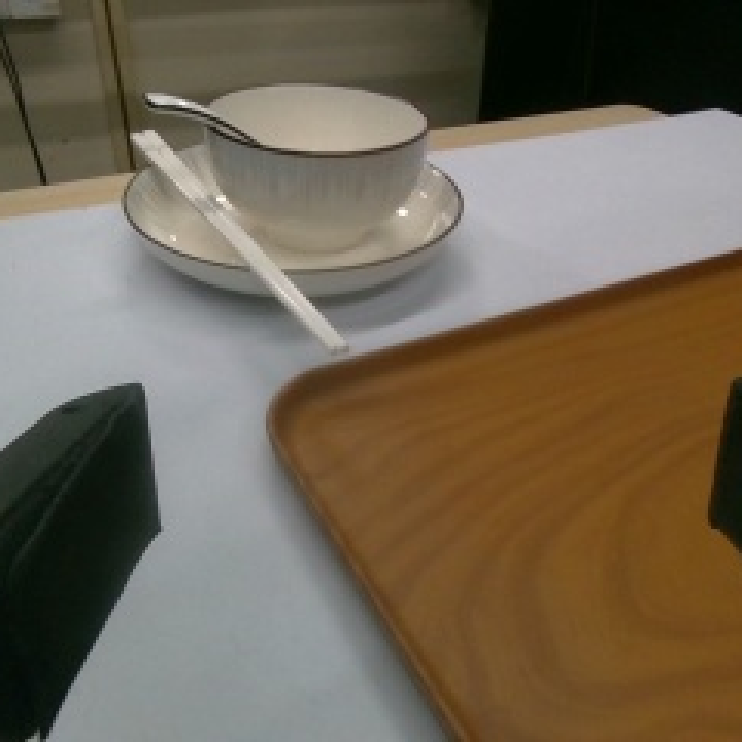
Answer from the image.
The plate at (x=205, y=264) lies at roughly 29.9 centimeters from the camera.
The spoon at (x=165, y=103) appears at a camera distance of 29.3 centimeters.
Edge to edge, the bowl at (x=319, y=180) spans 10.1 centimeters.
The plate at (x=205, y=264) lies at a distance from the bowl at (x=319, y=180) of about 6.4 centimeters.
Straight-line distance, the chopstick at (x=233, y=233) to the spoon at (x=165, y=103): 6.3 centimeters.
